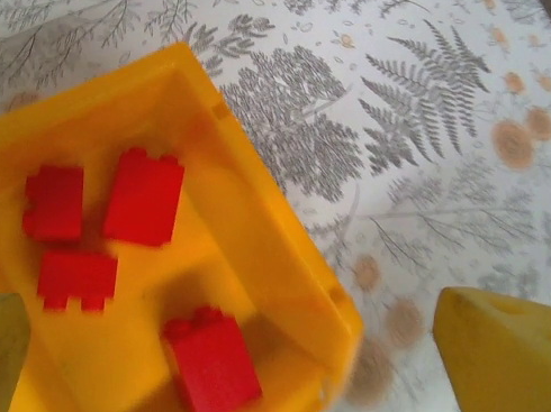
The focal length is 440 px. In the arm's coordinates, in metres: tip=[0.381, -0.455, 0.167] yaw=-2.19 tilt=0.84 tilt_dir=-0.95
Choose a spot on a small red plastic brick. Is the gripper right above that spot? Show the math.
Small red plastic brick: at (146, 185)
Going straight down, the gripper lands at: (136, 304)
Error right in the image ~ -0.002 m
Error up in the image ~ 0.054 m
Image right, in the arm's axes = (cos(yaw), sin(yaw)) = (cos(-2.19), sin(-2.19)) = (-0.580, -0.814)
Image up, in the arm's axes = (-sin(yaw), cos(yaw)) = (0.814, -0.580)
Move = error right * image right + error up * image up = -0.002 * (-0.580, -0.814) + 0.054 * (0.814, -0.580) = (0.045, -0.030) m
Target = tip + move = (0.381, -0.455) + (0.045, -0.030) = (0.426, -0.485) m
Distance to move = sqrt(0.045**2 + (-0.030)**2) = 0.054 m
Lined up (within 0.02 m)? 0.054 >= 0.02, so no
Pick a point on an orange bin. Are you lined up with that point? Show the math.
Orange bin: at (242, 256)
Going straight down, the gripper lands at: (136, 304)
Error right in the image ~ 0.049 m
Error up in the image ~ 0.023 m
Image right, in the arm's axes = (cos(yaw), sin(yaw)) = (cos(-2.19), sin(-2.19)) = (-0.580, -0.814)
Image up, in the arm's axes = (-sin(yaw), cos(yaw)) = (0.814, -0.580)
Move = error right * image right + error up * image up = 0.049 * (-0.580, -0.814) + 0.023 * (0.814, -0.580) = (-0.010, -0.053) m
Target = tip + move = (0.381, -0.455) + (-0.010, -0.053) = (0.371, -0.508) m
Distance to move = sqrt((-0.010)**2 + (-0.053)**2) = 0.054 m
Lined up (within 0.02 m)? 0.054 >= 0.02, so no
